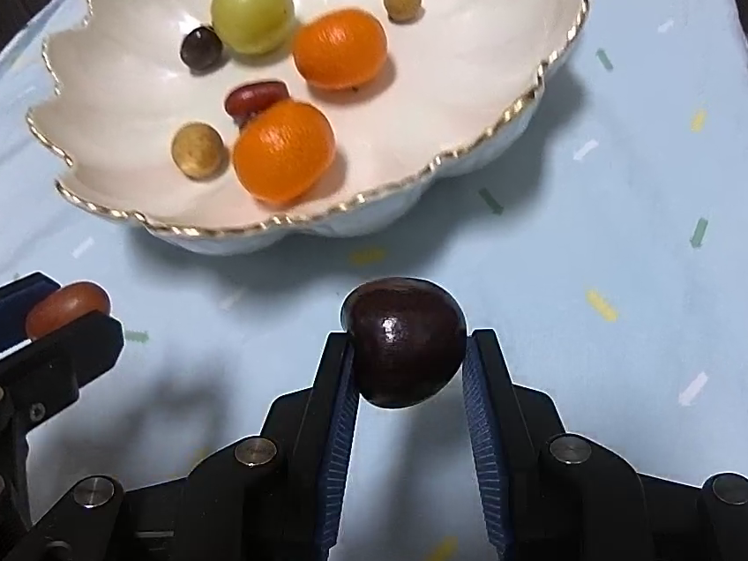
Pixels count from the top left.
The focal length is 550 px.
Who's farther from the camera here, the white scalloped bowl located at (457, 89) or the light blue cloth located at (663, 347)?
The white scalloped bowl, by depth.
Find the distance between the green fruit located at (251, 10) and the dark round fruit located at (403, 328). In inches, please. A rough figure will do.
Around 9in, point to point.
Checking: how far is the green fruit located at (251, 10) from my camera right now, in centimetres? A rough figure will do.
Its depth is about 27cm.
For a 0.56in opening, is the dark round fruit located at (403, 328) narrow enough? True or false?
False
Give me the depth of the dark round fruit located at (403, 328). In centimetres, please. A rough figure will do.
Somewhere near 11cm.
